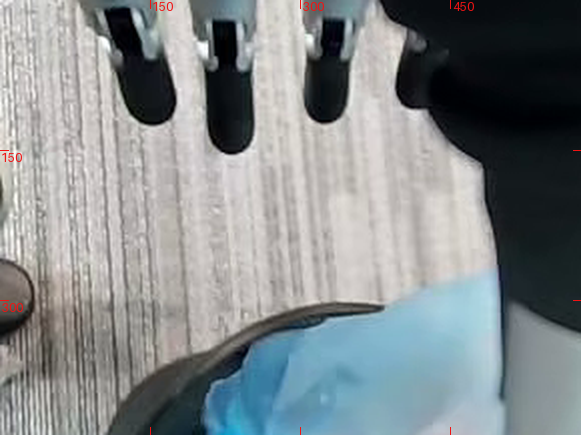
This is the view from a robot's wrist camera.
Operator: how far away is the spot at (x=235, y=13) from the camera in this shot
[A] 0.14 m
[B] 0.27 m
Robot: A
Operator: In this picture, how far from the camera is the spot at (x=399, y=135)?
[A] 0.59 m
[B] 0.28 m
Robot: A
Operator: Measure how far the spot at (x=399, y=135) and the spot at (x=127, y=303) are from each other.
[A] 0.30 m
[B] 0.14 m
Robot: A
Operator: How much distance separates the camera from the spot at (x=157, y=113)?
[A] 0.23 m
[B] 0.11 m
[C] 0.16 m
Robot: C
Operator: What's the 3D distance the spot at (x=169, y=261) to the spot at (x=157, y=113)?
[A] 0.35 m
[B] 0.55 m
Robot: A
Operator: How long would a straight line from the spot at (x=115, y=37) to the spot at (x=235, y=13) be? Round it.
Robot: 0.03 m
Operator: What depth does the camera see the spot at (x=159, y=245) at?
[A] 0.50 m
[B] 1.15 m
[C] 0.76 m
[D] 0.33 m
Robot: A
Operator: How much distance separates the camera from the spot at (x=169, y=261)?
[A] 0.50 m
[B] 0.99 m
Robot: A
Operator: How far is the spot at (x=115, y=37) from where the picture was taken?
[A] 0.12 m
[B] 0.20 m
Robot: A
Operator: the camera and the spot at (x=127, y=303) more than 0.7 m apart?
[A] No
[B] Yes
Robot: A
